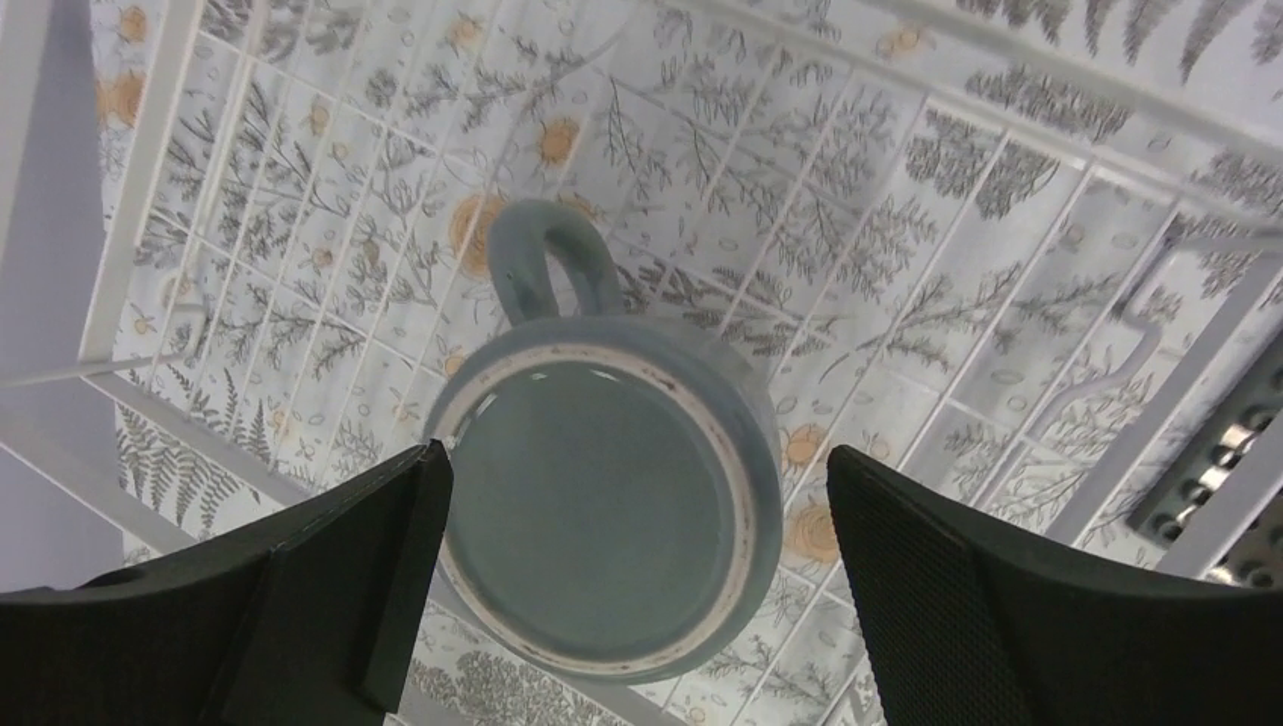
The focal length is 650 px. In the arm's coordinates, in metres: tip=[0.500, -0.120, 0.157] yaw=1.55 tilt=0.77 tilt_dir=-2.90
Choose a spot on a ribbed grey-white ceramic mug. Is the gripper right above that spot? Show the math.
Ribbed grey-white ceramic mug: at (602, 415)
Going straight down, the gripper lands at: (646, 440)
Error right in the picture ~ -0.010 m
Error up in the picture ~ 0.006 m
Picture right, in the arm's axes = (cos(yaw), sin(yaw)) = (cos(1.55), sin(1.55)) = (0.021, 1.000)
Picture up, in the arm's axes = (-sin(yaw), cos(yaw)) = (-1.000, 0.021)
Move = error right * picture right + error up * picture up = -0.010 * (0.021, 1.000) + 0.006 * (-1.000, 0.021) = (-0.006, -0.010) m
Target = tip + move = (0.500, -0.120) + (-0.006, -0.010) = (0.494, -0.130) m
Distance to move = sqrt((-0.006)**2 + (-0.010)**2) = 0.012 m
Lined up (within 0.02 m)? 0.012 < 0.02, so yes
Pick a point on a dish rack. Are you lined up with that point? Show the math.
Dish rack: at (737, 127)
Going straight down, the gripper lands at: (646, 440)
Error right in the picture ~ 0.007 m
Error up in the picture ~ 0.101 m
Picture right, in the arm's axes = (cos(yaw), sin(yaw)) = (cos(1.55), sin(1.55)) = (0.021, 1.000)
Picture up, in the arm's axes = (-sin(yaw), cos(yaw)) = (-1.000, 0.021)
Move = error right * picture right + error up * picture up = 0.007 * (0.021, 1.000) + 0.101 * (-1.000, 0.021) = (-0.101, 0.009) m
Target = tip + move = (0.500, -0.120) + (-0.101, 0.009) = (0.399, -0.111) m
Distance to move = sqrt((-0.101)**2 + 0.009**2) = 0.101 m
Lined up (within 0.02 m)? 0.101 >= 0.02, so no
